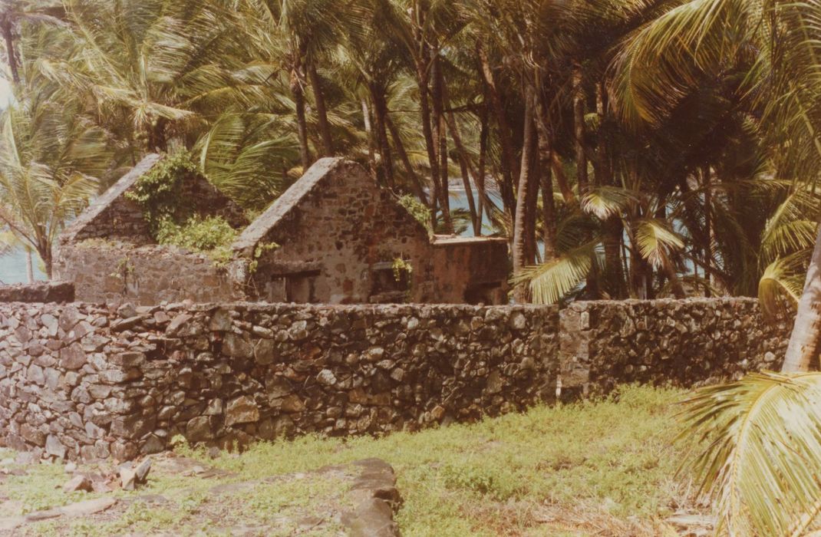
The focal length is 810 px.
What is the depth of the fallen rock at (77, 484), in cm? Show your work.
Opposite edges: (62, 487), (93, 487)
Physical span ≈ 23.5 cm
Span in pixels = 93 − 62 = 31 px
Depth = focal length × physical span ÷ span in pixels = 810 × 23.5 ÷ 31 = 614.0 cm
